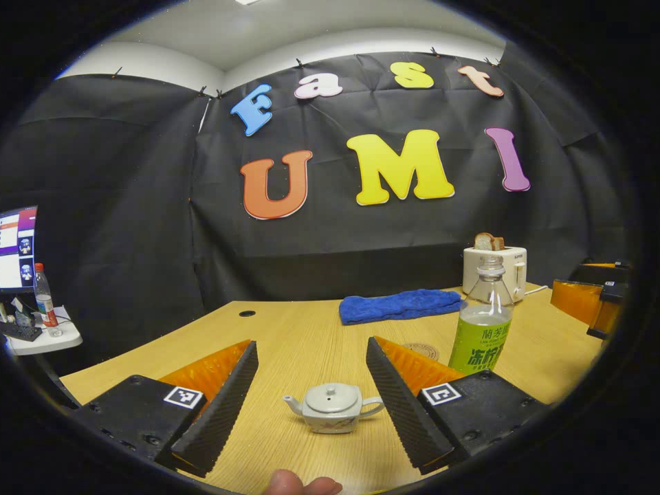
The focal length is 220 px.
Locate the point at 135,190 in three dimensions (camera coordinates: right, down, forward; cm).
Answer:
(-77.4, -27.5, 59.5)

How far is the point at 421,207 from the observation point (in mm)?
655

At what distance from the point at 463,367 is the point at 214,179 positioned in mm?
1045

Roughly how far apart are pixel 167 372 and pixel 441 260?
77.5 centimetres

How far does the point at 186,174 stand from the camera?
0.82 metres

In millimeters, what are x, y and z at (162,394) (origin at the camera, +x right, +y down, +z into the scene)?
(-64, 67, 48)

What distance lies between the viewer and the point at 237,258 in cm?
80.1

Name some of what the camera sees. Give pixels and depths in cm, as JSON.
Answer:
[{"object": "desk", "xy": [295, 337], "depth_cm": 43.3}, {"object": "bottle", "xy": [481, 322], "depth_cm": 15.0}]

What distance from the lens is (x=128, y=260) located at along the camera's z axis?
0.56 meters

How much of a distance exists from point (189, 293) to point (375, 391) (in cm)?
85.8

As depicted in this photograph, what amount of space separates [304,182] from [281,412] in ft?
2.49

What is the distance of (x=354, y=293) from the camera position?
70.7 centimetres

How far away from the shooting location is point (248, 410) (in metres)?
0.19

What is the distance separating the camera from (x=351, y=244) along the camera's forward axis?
2.308ft

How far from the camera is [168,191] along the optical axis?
28.93 inches

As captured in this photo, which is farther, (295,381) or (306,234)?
(306,234)

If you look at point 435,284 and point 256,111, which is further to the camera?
point 256,111

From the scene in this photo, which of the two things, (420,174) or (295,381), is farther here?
(420,174)
